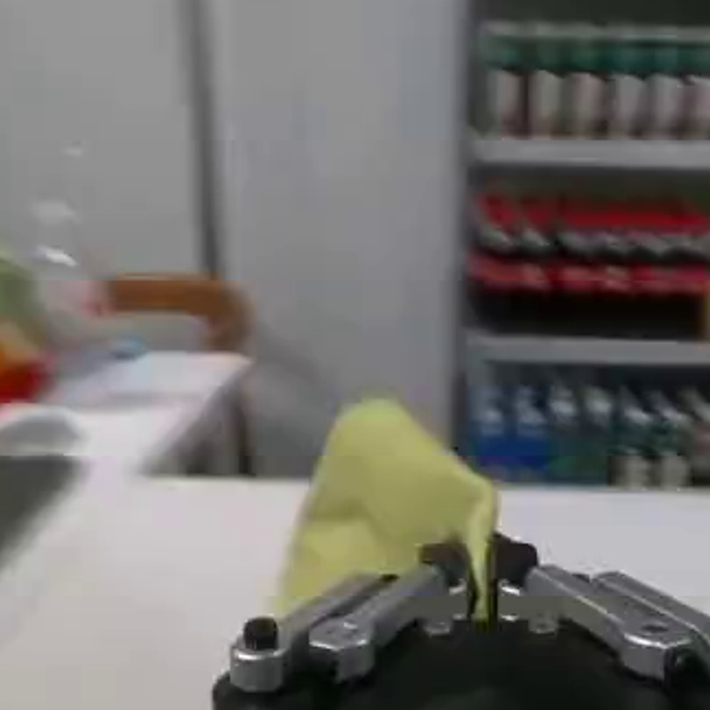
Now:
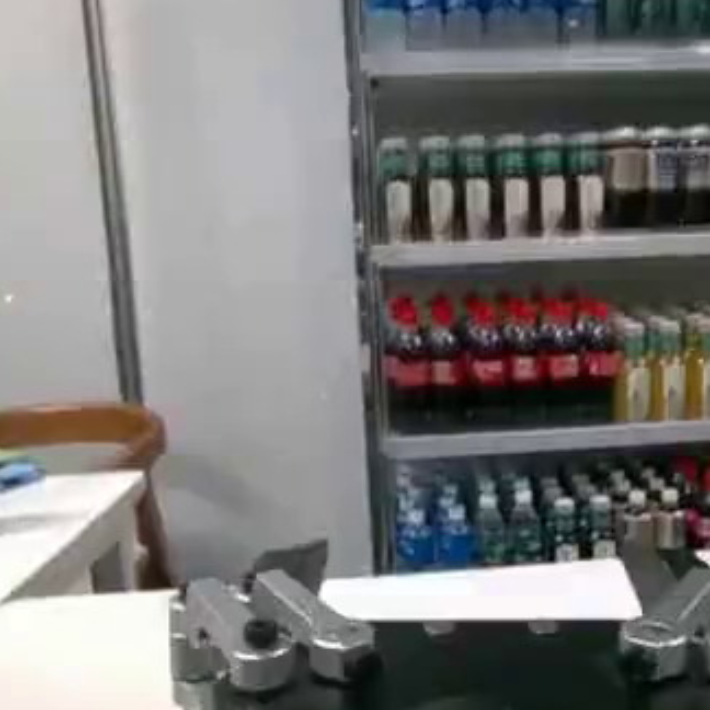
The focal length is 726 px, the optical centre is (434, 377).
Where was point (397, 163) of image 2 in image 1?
[504, 51]
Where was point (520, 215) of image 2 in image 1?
[629, 117]
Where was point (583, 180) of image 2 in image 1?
[700, 83]
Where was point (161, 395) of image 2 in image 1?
[244, 273]
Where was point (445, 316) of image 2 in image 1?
[540, 216]
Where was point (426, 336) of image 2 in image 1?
[518, 236]
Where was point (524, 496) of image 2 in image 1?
[602, 406]
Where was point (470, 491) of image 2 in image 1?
[547, 396]
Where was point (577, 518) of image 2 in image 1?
[653, 433]
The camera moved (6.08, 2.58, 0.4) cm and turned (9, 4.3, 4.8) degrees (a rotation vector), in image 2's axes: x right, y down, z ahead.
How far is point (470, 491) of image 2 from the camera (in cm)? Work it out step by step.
In image 1: (547, 396)
Lens distortion: small
Corrected for the turn = (547, 396) rotated by (-9, -4.3, -4.8) degrees = (499, 503)
Parallax in x = 499 - 470 = 29 px
Pixels from centre = 499 - 434 = 65 px
Depth = (focal length * move right - pixels from centre * move ahead) / parallax = (726 * 6.08 - 65 * 0.4) / 29 = (4414.08 - 26) / 29 = 4388.08 / 29 = 151.3 cm
